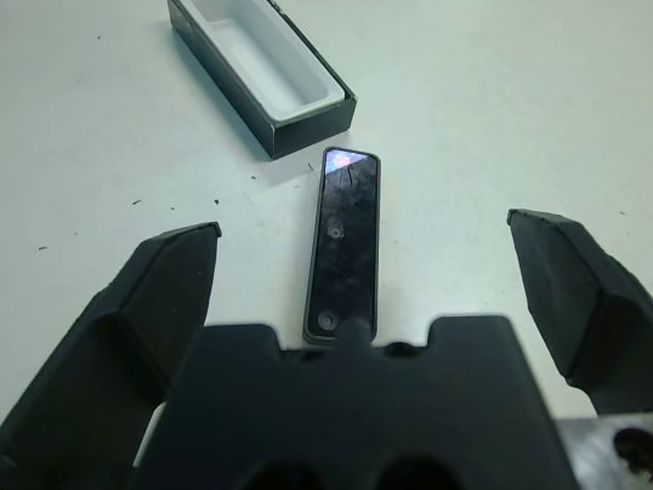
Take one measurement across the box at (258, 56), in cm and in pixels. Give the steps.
Physical size ≈ 5.1 cm
Edge pixels: (219, 86), (296, 28)
Size in the image = sqrt((296 - 219)^2 + (86 - 28)^2) = 96 px
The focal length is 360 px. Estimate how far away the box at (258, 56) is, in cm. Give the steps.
Depth = focal length * physical size / size in the image = 360 * 5.1 / 96 = 19.1 cm
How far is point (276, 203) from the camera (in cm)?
16.6
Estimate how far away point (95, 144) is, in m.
0.158
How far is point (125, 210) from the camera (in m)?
0.148
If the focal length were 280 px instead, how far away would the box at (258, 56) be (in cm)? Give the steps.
Depth = focal length * physical size / size in the image = 280 * 5.1 / 96 = 14.9 cm
